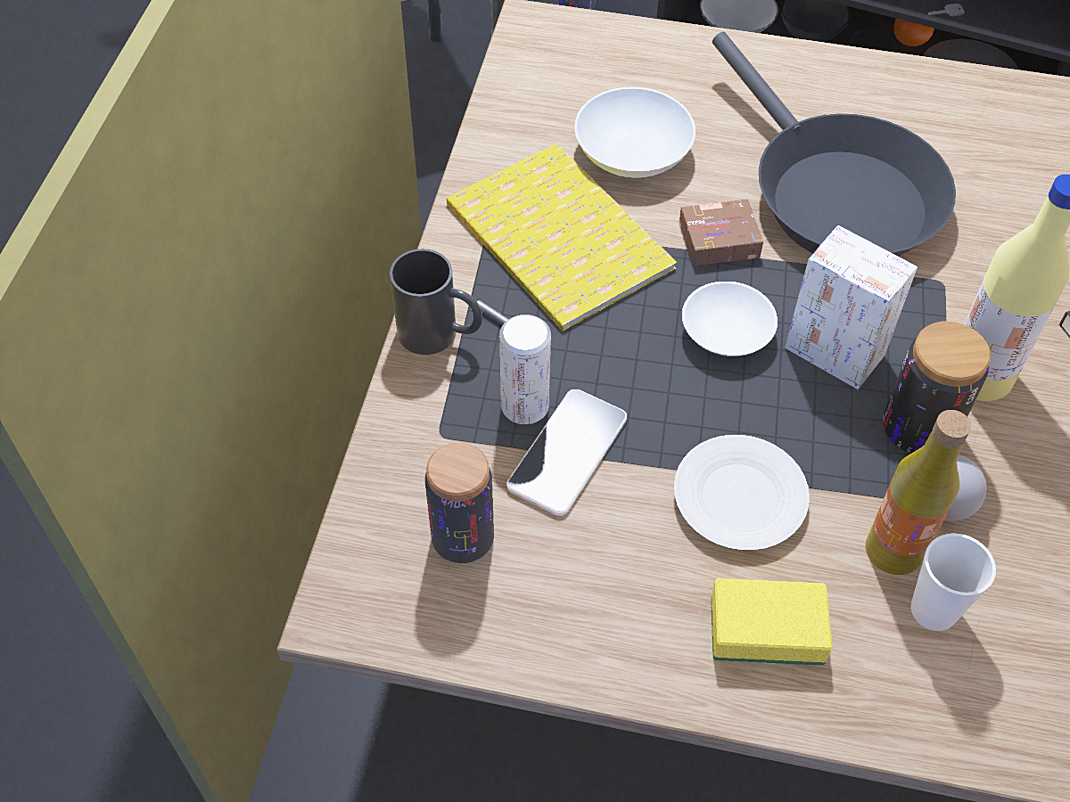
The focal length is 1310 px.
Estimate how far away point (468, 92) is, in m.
2.74
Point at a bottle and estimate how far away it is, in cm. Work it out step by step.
Location: (1022, 290)
Edges: (988, 269), (1055, 303)
Size in pixels = √((1055 − 988)² + (303 − 269)²) = 75 px
Real size ≈ 7.5 cm
Distance from the camera = focal length × real size / size in pixels = 1310 × 7.5 / 75 = 131.0 cm
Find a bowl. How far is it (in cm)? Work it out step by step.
Location: (635, 131)
Edges: (575, 132), (695, 132)
Size in pixels = 695 − 575 = 120 px
Real size ≈ 15.2 cm
Distance from the camera = focal length × real size / size in pixels = 1310 × 15.2 / 120 = 165.9 cm
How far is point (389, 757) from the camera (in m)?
1.92
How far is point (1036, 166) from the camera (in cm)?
168.9
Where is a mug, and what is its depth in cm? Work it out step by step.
Location: (431, 311)
Edges: (400, 256), (450, 343)
Size in pixels = √((450 − 400)² + (343 − 256)²) = 100 px
Real size ≈ 11.6 cm
Distance from the camera = focal length × real size / size in pixels = 1310 × 11.6 / 100 = 152.0 cm
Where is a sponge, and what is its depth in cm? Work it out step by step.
Location: (770, 622)
Edges: (711, 619), (829, 624)
Size in pixels = √((829 − 711)² + (624 − 619)²) = 118 px
Real size ≈ 11.4 cm
Distance from the camera = focal length × real size / size in pixels = 1310 × 11.4 / 118 = 126.6 cm
